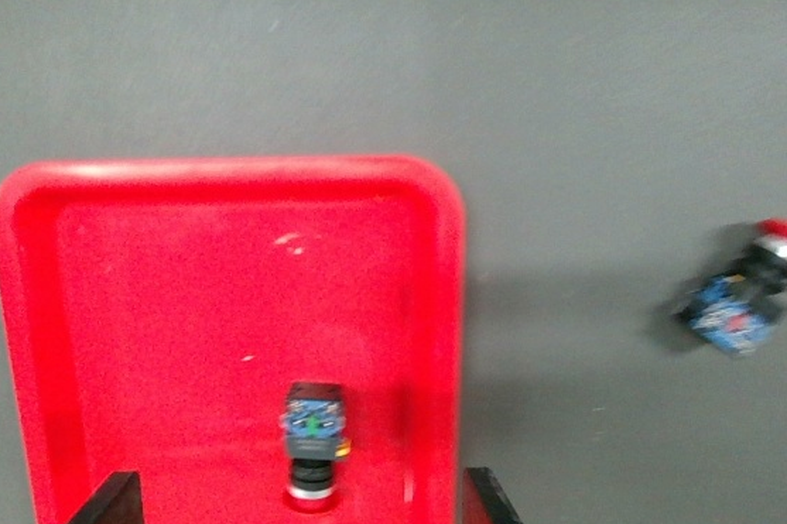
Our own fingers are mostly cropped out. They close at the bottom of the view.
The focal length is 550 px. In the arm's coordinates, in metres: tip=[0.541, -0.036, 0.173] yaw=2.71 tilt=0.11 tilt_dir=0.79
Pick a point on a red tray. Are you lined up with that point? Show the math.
Red tray: pixel (173, 291)
Where the gripper would land: (333, 341)
Offset right in the image ~ -0.098 m
Offset up in the image ~ 0.034 m
Image right, in the arm's axes = (cos(yaw), sin(yaw)) = (cos(2.71), sin(2.71)) = (-0.908, 0.418)
Image up, in the arm's axes = (-sin(yaw), cos(yaw)) = (-0.418, -0.908)
Move = offset right * image right + offset up * image up = -0.098 * (-0.908, 0.418) + 0.034 * (-0.418, -0.908) = (0.075, -0.072) m
New position = tip + move = (0.541, -0.036) + (0.075, -0.072) = (0.616, -0.108) m
Length of the move = sqrt(0.075**2 + (-0.072)**2) = 0.104 m
Lined up (within 0.02 m)? 0.104 >= 0.02, so no
